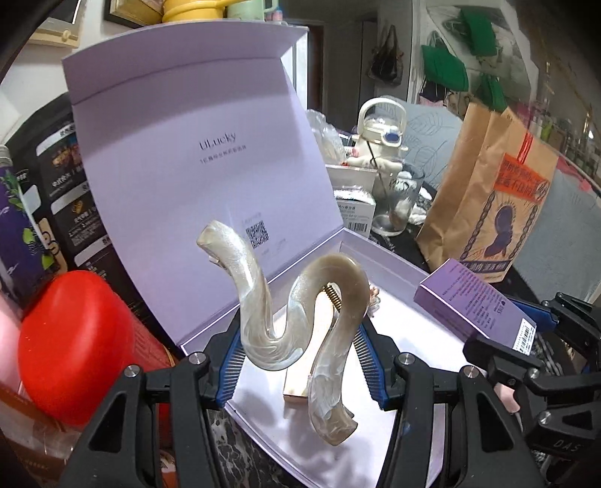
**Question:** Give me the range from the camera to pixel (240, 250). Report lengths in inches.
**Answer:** Pixel (240, 250) is at a depth of 4.1 inches.

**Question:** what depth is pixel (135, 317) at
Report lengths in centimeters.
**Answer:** The distance from the camera to pixel (135, 317) is 12.0 centimeters.

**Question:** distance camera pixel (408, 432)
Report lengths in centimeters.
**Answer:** The camera sees pixel (408, 432) at a depth of 4.3 centimeters.

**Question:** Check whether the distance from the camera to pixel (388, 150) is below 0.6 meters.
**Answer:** Yes

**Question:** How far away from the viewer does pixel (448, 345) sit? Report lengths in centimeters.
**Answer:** Pixel (448, 345) lies at roughly 21.0 centimeters from the camera.

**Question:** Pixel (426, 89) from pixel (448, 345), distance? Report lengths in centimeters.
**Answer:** Measured in 3D, the distance from pixel (426, 89) to pixel (448, 345) is 192.1 centimeters.

